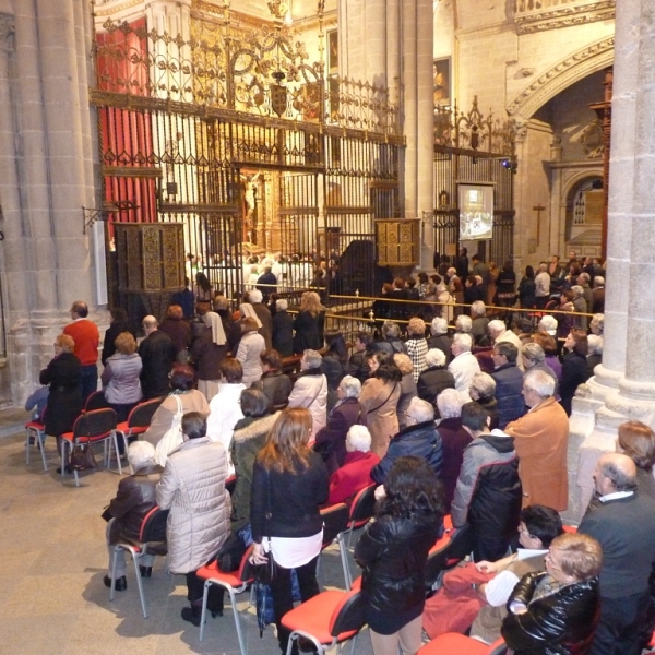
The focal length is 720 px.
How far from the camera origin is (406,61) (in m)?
15.0

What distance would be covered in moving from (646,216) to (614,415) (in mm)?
1394

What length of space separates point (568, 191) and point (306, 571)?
1957 cm

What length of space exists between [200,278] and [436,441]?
6710 millimetres

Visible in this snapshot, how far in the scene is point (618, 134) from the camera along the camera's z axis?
5.20 m

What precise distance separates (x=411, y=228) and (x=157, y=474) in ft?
35.4

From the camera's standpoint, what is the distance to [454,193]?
17578mm

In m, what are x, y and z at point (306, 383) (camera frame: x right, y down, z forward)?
(-0.18, 0.47, 6.05)

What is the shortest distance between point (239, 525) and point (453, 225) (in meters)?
14.0

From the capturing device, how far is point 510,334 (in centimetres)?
758

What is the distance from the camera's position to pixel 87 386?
843 cm

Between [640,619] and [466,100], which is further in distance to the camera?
[466,100]

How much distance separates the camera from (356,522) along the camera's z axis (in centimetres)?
477

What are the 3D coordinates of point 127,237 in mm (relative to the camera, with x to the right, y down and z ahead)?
(-2663, -1197, 9570)

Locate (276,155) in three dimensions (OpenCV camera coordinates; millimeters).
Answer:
(-915, -3101, 12984)

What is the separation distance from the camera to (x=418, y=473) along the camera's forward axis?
10.9ft

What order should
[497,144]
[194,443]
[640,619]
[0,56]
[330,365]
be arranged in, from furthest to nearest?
[497,144], [0,56], [330,365], [194,443], [640,619]

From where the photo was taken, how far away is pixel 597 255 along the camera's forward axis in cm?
2094

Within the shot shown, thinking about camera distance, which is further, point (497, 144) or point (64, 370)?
point (497, 144)

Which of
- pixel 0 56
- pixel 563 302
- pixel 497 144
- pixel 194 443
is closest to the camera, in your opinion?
pixel 194 443

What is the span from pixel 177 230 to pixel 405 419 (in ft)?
16.1

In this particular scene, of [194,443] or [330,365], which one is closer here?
[194,443]

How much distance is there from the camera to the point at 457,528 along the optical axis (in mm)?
4188
